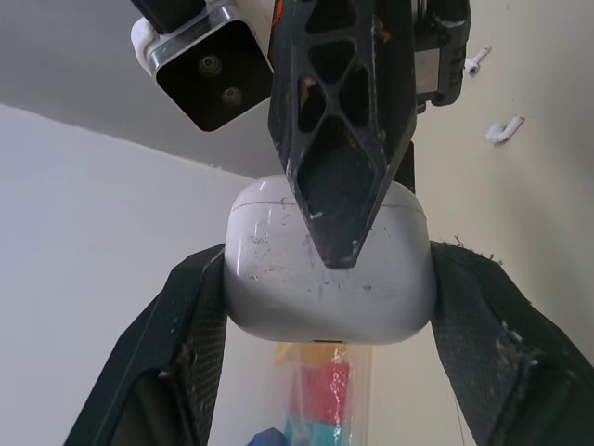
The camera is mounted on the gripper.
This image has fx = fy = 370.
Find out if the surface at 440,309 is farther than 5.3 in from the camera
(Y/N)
N
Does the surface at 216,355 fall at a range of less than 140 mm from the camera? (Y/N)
Y
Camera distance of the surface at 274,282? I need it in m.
0.084 m
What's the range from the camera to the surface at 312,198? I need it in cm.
7.4 cm
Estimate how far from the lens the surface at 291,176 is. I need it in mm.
74 mm
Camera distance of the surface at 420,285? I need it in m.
0.083 m
